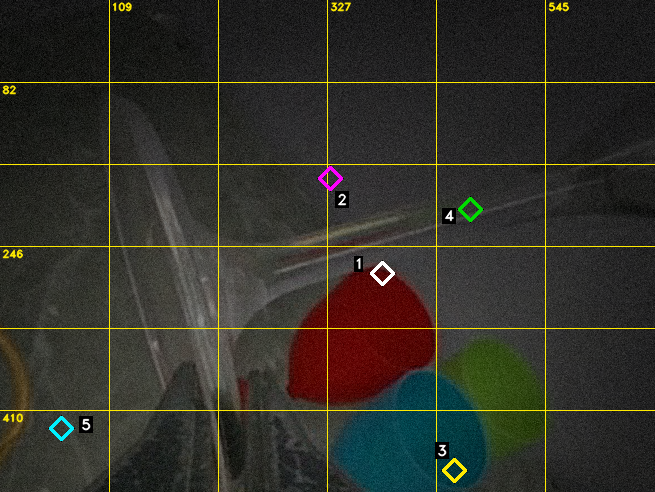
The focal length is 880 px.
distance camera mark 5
Approx. 585 millimeters.
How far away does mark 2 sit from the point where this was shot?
Approx. 940 millimeters.
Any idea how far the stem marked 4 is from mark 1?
Approx. 446 millimeters.
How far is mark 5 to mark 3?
Approx. 267 millimeters.
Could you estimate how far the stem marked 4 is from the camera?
Approx. 183 millimeters.
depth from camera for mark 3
Approx. 588 millimeters.
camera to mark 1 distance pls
Approx. 628 millimeters.
